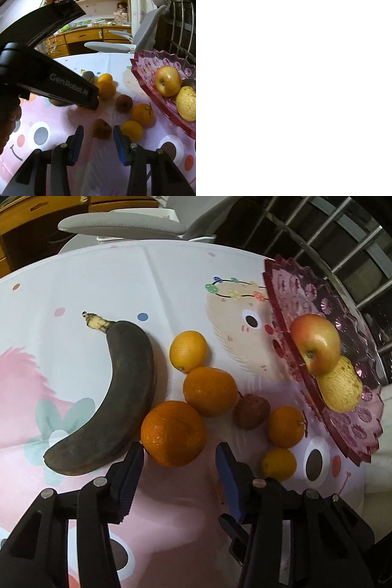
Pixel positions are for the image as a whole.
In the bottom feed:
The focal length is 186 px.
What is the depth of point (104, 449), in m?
0.109
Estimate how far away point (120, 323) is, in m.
0.139
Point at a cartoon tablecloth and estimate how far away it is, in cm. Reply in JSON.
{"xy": [117, 280], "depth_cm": 17.0}
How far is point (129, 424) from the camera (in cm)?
11.6
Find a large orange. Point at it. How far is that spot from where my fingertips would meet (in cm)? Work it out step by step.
Where the fingertips would meet: pixel (177, 449), depth ≈ 13.1 cm
Large orange: pixel (174, 432), depth ≈ 10.9 cm
Ahead = object depth − fingertip depth = 10.9 − 13.1 = -2.2 cm
Right of the fingertips ≈ -0.2 cm
Down from the fingertips ≈ -1.6 cm
Straight-line distance = √(ahead² + right² + down²) = √((-2.2)² + (-0.2)² + (-1.6)²) = 2.7 cm
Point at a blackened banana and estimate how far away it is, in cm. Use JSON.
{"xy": [117, 394], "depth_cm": 11.8}
